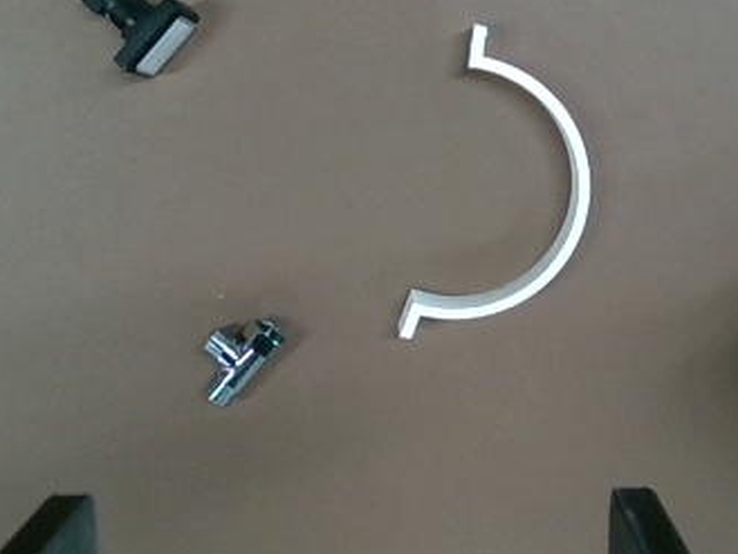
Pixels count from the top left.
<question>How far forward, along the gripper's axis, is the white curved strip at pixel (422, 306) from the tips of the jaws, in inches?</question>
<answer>14.2 in</answer>
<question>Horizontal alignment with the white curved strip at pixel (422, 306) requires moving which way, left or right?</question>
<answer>right</answer>
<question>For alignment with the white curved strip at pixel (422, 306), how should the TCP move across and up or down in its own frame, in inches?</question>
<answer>right by 0.6 in and down by 1.7 in</answer>
